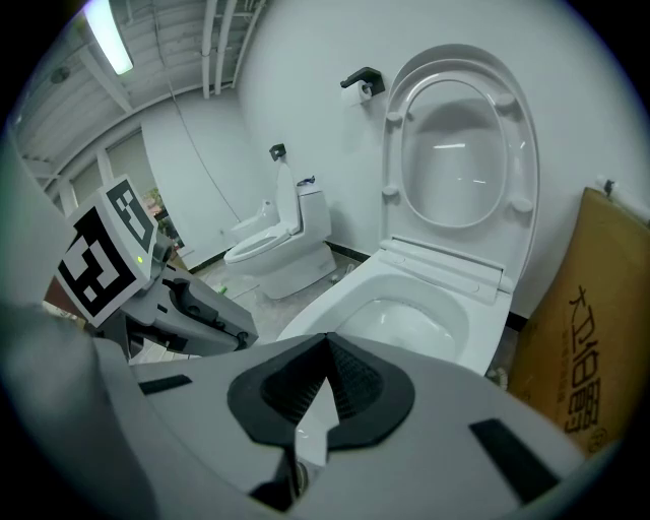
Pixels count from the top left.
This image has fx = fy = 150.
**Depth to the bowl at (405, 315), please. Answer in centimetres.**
41.1

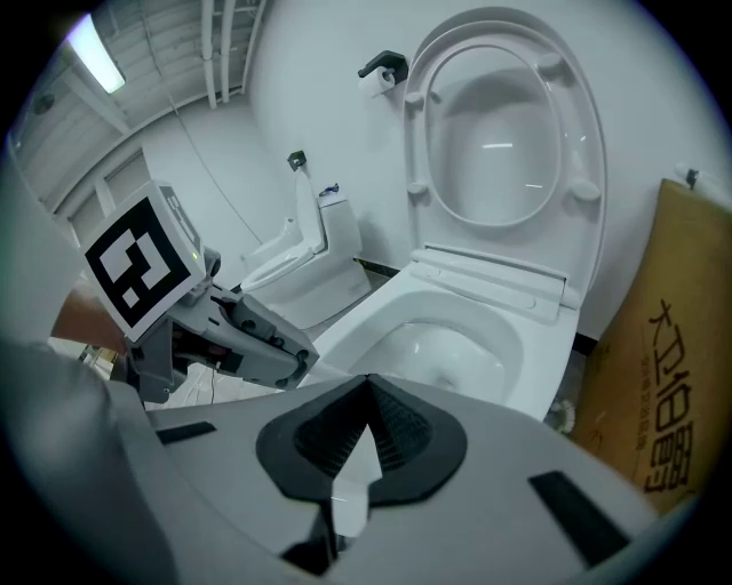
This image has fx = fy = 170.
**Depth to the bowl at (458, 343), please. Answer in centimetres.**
37.3

